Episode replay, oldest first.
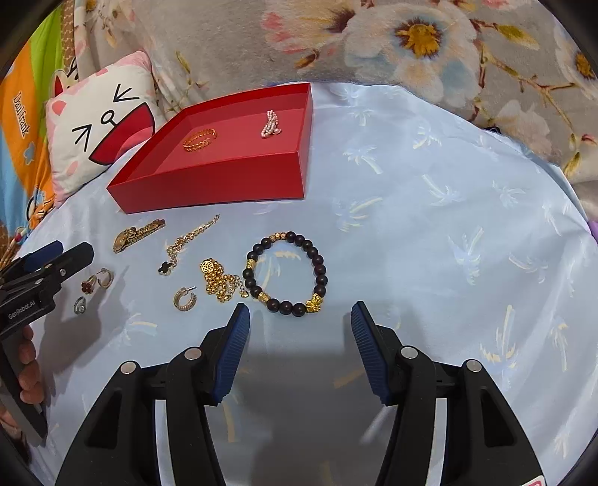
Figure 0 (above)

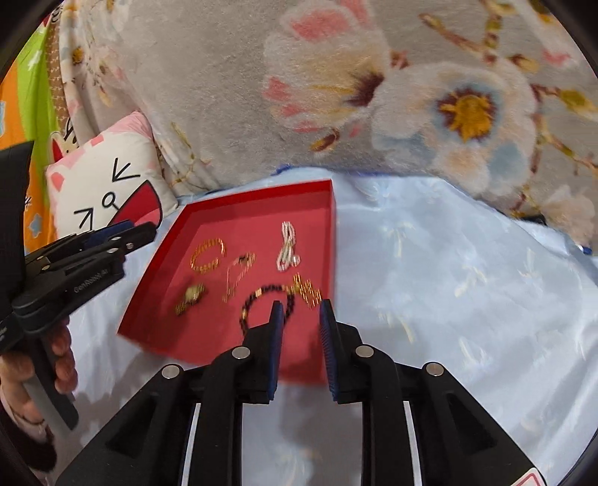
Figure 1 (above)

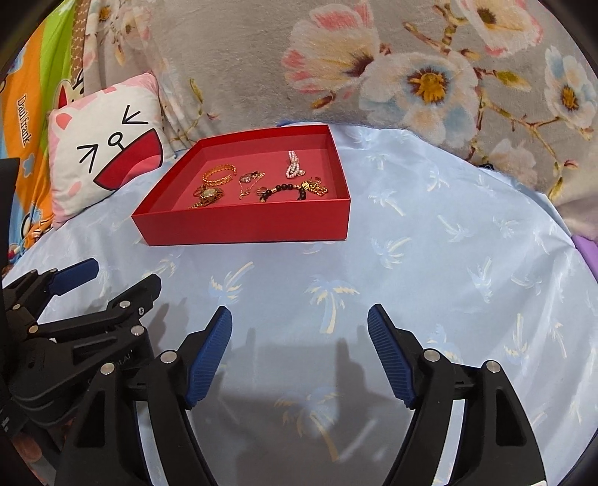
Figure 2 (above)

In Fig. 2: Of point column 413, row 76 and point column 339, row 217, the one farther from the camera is point column 413, row 76.
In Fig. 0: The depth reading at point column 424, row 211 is 18.2 cm.
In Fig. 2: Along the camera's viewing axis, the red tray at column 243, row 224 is 22.1 cm out.
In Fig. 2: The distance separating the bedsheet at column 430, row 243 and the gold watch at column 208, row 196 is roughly 27.8 cm.
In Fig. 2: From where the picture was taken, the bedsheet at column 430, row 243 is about 22.1 cm away.
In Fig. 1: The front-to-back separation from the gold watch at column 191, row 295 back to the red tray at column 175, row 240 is 6.4 cm.
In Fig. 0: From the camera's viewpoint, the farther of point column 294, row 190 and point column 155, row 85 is point column 155, row 85.
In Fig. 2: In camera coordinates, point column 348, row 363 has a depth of 14.0 cm.
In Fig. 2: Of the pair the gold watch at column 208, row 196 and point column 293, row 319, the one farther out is the gold watch at column 208, row 196.
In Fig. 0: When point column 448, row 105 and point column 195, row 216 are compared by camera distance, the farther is point column 448, row 105.
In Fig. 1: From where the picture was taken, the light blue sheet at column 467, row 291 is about 18.5 cm away.
